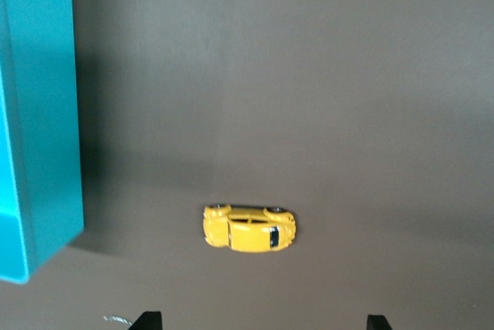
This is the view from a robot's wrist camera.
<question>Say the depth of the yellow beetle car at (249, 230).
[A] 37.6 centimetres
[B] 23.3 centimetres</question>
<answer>[A]</answer>
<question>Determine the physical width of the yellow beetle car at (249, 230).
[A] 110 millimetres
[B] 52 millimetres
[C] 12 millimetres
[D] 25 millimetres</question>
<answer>[B]</answer>
